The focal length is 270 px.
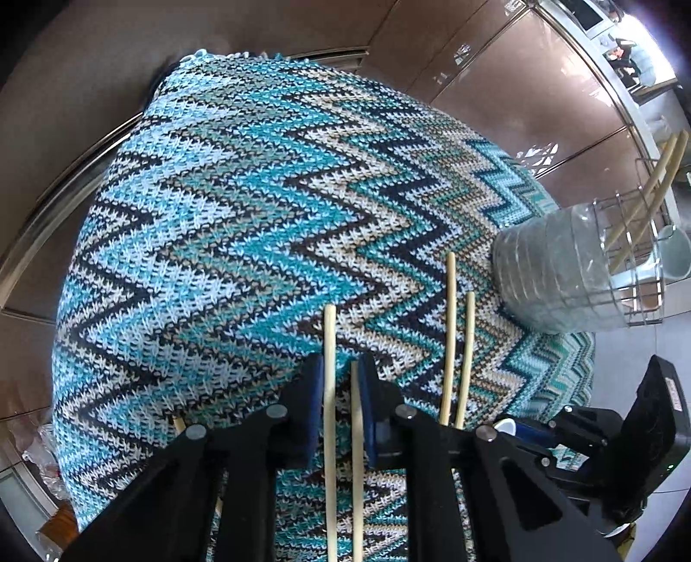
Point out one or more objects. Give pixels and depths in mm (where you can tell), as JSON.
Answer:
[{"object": "zigzag knitted cloth", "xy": [215, 216], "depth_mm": 117}, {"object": "wire basket", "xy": [561, 276]}]

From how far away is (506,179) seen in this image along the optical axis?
0.22 m

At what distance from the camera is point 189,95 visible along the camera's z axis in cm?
12.0

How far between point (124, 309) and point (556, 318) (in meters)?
0.28

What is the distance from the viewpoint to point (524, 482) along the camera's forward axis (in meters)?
0.04

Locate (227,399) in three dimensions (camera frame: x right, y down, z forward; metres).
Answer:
(-0.052, 0.049, 0.105)

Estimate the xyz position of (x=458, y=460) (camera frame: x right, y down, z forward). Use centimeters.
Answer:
(3.7, 5.3, 6.5)

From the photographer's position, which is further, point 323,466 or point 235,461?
point 323,466

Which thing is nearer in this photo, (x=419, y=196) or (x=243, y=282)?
(x=243, y=282)

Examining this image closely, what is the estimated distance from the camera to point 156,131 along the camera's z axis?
0.359ft

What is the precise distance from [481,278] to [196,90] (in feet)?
0.80

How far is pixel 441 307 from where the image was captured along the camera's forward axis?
155mm

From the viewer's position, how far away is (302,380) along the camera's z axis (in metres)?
0.09

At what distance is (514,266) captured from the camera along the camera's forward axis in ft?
0.53

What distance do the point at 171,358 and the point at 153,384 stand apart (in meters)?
0.02

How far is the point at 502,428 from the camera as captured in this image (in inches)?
5.87

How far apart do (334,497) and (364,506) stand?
0.073 ft

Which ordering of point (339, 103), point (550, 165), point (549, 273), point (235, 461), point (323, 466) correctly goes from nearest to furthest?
1. point (235, 461)
2. point (323, 466)
3. point (549, 273)
4. point (339, 103)
5. point (550, 165)
